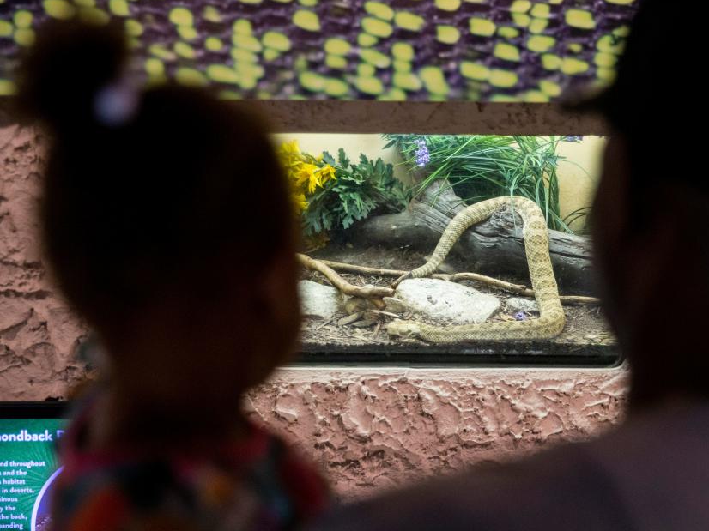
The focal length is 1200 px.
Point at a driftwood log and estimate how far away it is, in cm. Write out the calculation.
Pixel: (478, 241)
Edges: (356, 224), (590, 265)
Size in pixels = sqrt((590 - 356)**2 + (265 - 224)**2) = 238 px
Actual size ~ 51.9 cm
Distance = focal length * actual size / size in pixels = 1200 * 51.9 / 238 = 261.7 cm
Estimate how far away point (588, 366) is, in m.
2.58
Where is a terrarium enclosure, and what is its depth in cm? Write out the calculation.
Pixel: (480, 262)
Edges: (302, 226), (590, 267)
Size in pixels = sqrt((590 - 302)**2 + (267 - 226)**2) = 291 px
Actual size ~ 62.7 cm
Distance = focal length * actual size / size in pixels = 1200 * 62.7 / 291 = 258.6 cm
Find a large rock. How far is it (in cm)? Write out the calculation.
Pixel: (446, 300)
Edges: (395, 291), (497, 310)
Size in pixels = sqrt((497 - 395)**2 + (310 - 291)**2) = 104 px
Actual size ~ 22.5 cm
Distance = focal length * actual size / size in pixels = 1200 * 22.5 / 104 = 259.6 cm
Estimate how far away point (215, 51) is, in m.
2.06
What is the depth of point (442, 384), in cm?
249.8
